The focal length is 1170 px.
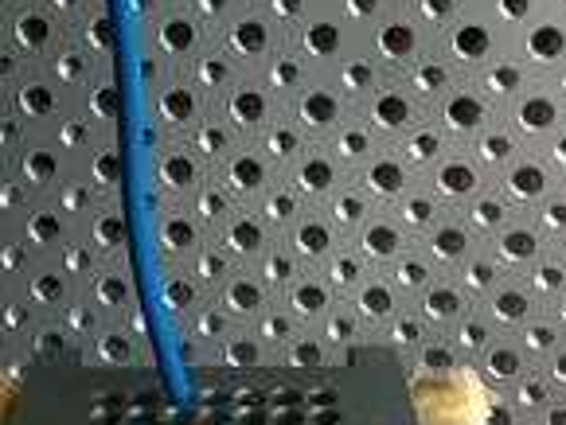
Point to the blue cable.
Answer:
(126, 76)

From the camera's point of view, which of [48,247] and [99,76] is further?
[48,247]

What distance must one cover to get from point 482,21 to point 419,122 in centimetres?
3.2

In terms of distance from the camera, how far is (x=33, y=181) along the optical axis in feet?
1.114

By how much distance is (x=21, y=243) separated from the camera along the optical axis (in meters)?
0.348

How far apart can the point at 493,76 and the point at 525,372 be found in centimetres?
9.6

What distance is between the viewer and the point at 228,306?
14.03 inches

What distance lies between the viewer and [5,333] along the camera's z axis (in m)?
0.360

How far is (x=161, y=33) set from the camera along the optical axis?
323 millimetres

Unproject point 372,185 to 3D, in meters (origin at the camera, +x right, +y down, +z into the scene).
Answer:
(0.026, -0.008, 0.343)

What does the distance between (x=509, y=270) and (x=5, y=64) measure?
0.159 m

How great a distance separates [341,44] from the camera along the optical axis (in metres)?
0.325

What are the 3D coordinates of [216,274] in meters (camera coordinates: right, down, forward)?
(-0.020, 0.019, 0.352)

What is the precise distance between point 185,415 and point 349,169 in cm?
22.6

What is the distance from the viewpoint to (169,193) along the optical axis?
341mm

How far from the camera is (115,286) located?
35.8cm

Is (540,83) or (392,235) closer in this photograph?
(540,83)
